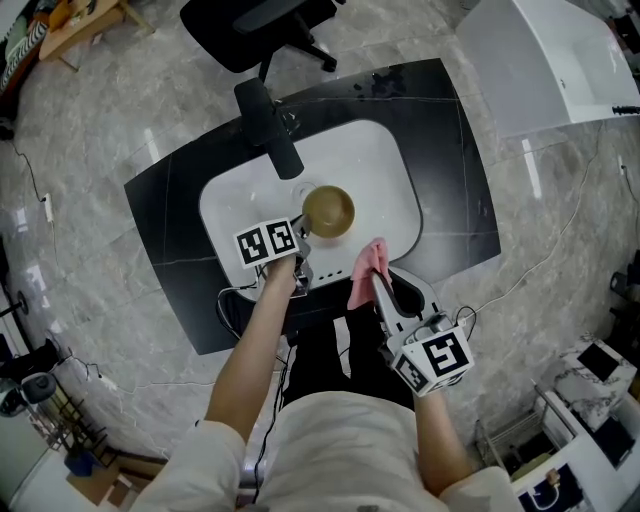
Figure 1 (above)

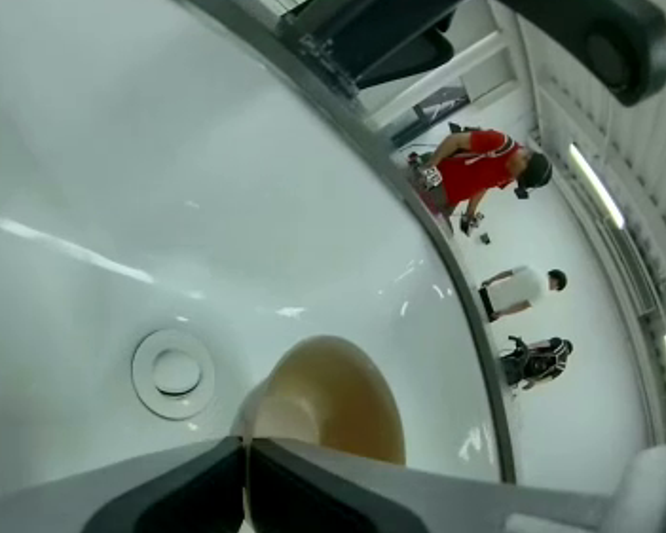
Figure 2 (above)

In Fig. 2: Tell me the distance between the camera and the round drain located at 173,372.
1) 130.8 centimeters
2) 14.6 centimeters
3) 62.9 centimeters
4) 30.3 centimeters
2)
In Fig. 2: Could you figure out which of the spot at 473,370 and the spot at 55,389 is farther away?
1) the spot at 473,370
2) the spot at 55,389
1)
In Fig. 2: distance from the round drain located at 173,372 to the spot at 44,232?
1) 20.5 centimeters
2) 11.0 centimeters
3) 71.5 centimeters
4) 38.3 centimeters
2)
